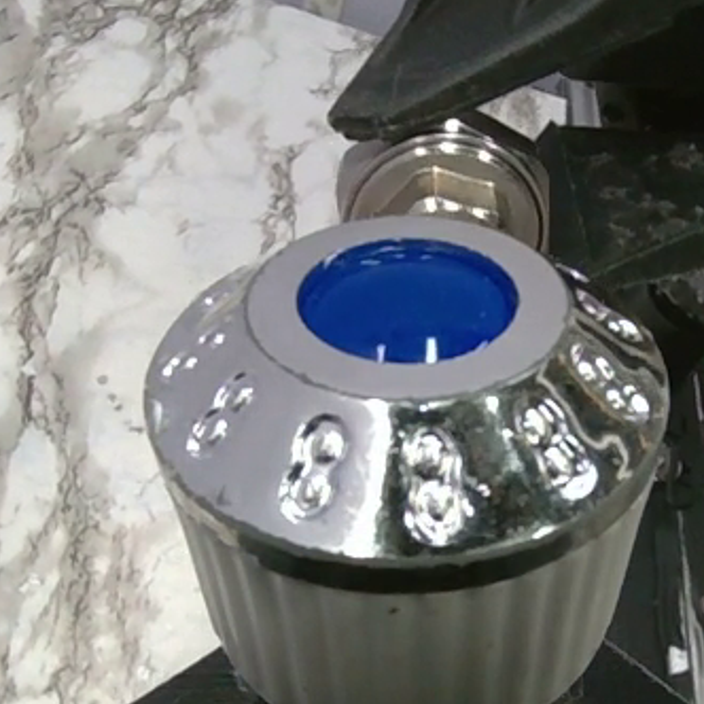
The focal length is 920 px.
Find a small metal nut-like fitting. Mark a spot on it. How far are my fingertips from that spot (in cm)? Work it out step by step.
Where the fingertips would meet: at (432, 576), depth ≈ 14.9 cm
Small metal nut-like fitting: at (459, 172), depth ≈ 16.4 cm
Ahead = object depth - fingertip depth = 16.4 - 14.9 = 1.5 cm
Right of the fingertips ≈ 0.4 cm
Down from the fingertips ≈ -7.0 cm
Total distance = √(ahead² + right² + down²) = √(1.5² + 0.4² + (-7.0)²) = 7.2 cm
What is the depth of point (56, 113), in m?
0.576
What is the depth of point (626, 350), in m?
0.066
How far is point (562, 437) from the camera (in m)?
0.059
